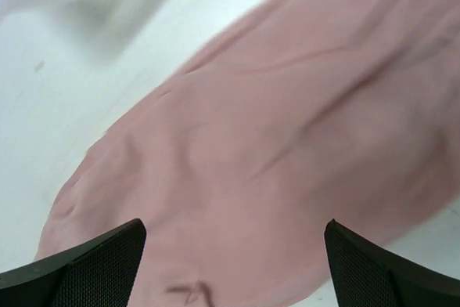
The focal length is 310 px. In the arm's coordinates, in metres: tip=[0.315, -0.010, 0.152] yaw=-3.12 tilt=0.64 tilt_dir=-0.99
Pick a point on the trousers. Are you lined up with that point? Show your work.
Trousers: at (262, 156)
Spot straight below the gripper: (290, 167)
Gap right in the image ≈ -0.024 m
Gap up in the image ≈ 0.008 m
Image right, in the arm's axes = (cos(yaw), sin(yaw)) = (cos(-3.12), sin(-3.12)) = (-1.000, -0.022)
Image up, in the arm's axes = (-sin(yaw), cos(yaw)) = (0.022, -1.000)
Move = gap right × image right + gap up × image up = -0.024 × (-1.000, -0.022) + 0.008 × (0.022, -1.000) = (0.024, -0.007) m
New position = tip + move = (0.315, -0.010) + (0.024, -0.007) = (0.339, -0.017) m
Length of the move = √(0.024² + (-0.007)²) = 0.025 m
Lined up (within 0.02 m)? 0.025 ≥ 0.02, so no
